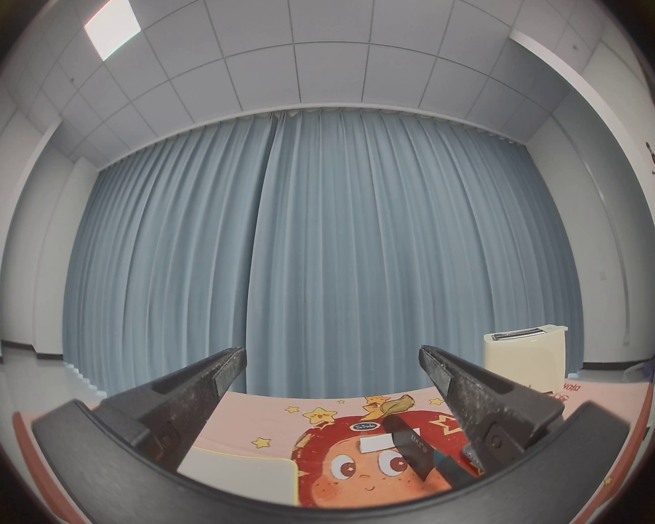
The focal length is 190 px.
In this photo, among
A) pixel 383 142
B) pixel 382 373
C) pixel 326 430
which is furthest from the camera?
pixel 383 142

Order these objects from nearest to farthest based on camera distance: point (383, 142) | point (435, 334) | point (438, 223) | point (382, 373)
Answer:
1. point (382, 373)
2. point (435, 334)
3. point (438, 223)
4. point (383, 142)

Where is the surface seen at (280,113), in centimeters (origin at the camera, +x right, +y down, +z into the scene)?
(-47.3, -150.3, 154.6)

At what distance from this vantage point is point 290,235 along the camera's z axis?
114.2 centimetres

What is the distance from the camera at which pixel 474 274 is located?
1094mm

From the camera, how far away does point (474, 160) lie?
4.505 ft

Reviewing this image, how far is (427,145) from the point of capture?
1402mm

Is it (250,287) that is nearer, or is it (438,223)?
(250,287)

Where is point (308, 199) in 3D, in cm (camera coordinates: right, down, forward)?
(-13.1, -42.7, 123.9)

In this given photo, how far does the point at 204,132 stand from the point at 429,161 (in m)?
2.271

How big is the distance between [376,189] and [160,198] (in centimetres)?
185.7

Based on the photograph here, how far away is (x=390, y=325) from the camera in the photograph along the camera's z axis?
100.6 centimetres

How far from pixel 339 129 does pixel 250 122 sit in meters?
0.908

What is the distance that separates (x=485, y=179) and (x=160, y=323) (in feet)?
9.571

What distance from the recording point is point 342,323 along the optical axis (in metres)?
1.021

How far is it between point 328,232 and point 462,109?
2075 mm

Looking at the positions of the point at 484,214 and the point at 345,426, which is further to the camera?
the point at 484,214

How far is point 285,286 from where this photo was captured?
1059mm

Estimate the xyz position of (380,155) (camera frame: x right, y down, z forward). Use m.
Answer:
(0.431, -0.863, 1.367)

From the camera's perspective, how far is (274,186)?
1.253 m

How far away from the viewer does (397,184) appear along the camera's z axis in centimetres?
127.4

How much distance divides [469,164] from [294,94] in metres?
1.784
